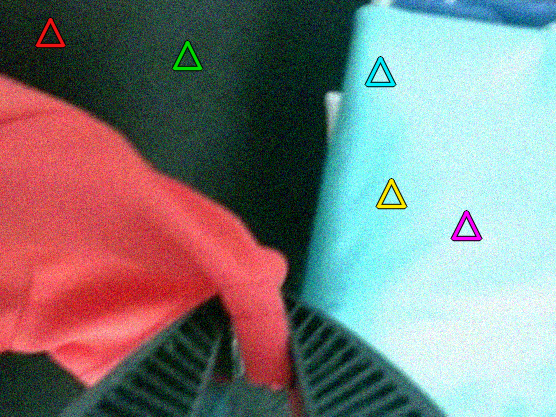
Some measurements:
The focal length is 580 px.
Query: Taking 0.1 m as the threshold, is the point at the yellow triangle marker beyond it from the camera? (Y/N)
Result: Y
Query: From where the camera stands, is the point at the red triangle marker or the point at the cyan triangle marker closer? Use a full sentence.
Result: Of the point at the red triangle marker and the point at the cyan triangle marker, the camera is closer to the point at the cyan triangle marker.
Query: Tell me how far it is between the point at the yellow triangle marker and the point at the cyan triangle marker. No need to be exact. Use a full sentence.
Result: The real-world distance between the point at the yellow triangle marker and the point at the cyan triangle marker is approximately 0.04 m.
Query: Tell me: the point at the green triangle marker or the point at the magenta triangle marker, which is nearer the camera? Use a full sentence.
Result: Of the point at the green triangle marker and the point at the magenta triangle marker, the shallower in depth is the point at the magenta triangle marker.
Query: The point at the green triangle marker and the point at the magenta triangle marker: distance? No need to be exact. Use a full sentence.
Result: The distance from the point at the green triangle marker to the point at the magenta triangle marker is 0.15 m.
